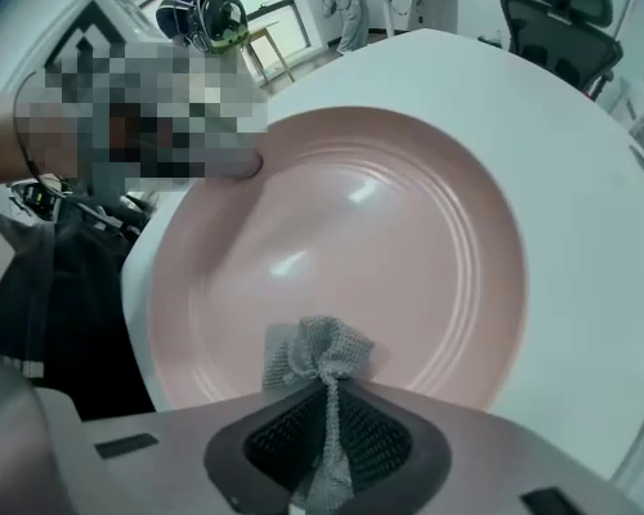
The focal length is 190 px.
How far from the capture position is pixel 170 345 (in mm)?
147

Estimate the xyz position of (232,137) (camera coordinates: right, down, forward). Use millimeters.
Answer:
(-73, -99, 144)

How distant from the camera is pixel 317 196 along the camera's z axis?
0.160m

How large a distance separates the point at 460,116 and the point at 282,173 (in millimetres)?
192

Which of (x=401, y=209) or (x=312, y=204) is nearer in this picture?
(x=401, y=209)

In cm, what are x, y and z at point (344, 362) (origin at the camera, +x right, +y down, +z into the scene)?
(1.2, 6.0, 10.1)

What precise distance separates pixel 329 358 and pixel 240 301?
91 mm

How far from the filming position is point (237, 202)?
6.94 inches

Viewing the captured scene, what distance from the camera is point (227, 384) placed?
134 mm

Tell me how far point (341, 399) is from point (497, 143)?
24.9 cm

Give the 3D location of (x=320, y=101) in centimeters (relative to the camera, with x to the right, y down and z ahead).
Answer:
(-0.5, -20.0, 22.0)

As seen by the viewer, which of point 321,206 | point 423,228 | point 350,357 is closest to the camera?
point 350,357

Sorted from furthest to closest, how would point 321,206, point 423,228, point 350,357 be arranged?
point 321,206 > point 423,228 > point 350,357

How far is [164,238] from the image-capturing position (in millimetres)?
161

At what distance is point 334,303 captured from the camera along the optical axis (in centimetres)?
13.1

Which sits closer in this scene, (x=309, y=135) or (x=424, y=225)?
(x=424, y=225)

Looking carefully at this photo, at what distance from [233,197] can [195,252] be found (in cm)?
6.4

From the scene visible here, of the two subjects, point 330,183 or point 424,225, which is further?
point 330,183

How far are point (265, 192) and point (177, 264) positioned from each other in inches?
4.30

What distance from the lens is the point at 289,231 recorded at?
0.525 feet

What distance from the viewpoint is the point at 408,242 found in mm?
128

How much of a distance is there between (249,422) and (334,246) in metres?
0.118

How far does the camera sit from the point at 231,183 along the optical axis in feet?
0.569
